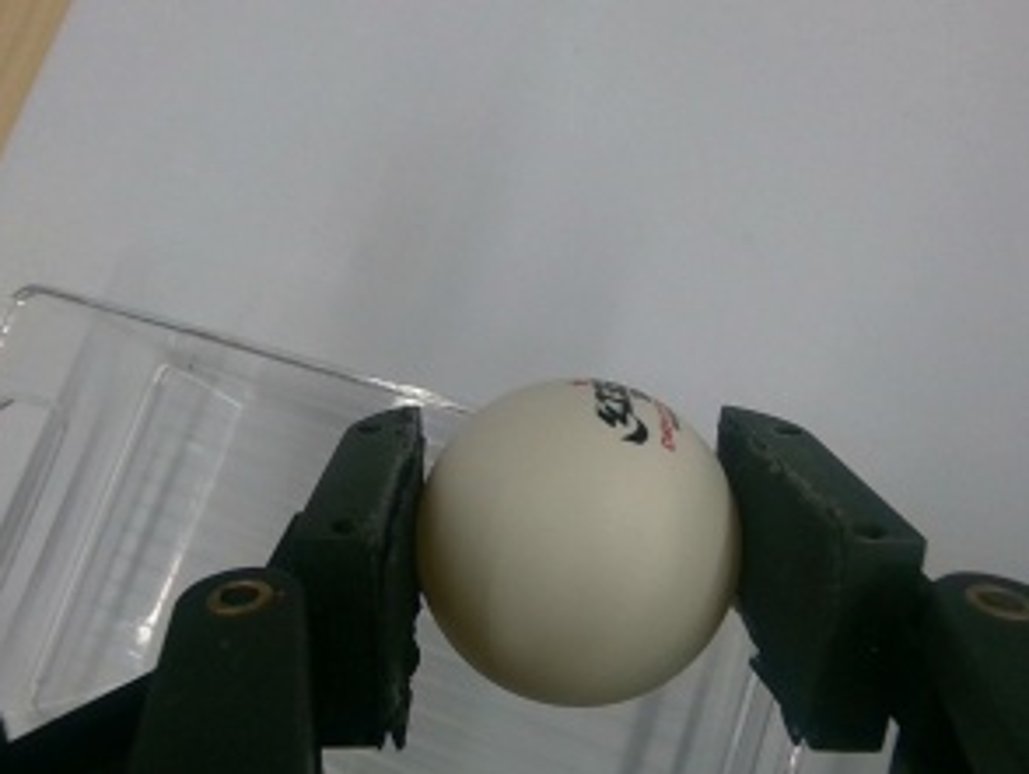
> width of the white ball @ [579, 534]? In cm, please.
From the image, the width of the white ball @ [579, 534] is estimated at 3cm.
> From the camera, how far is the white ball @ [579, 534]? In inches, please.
The camera sees the white ball @ [579, 534] at a depth of 3in.
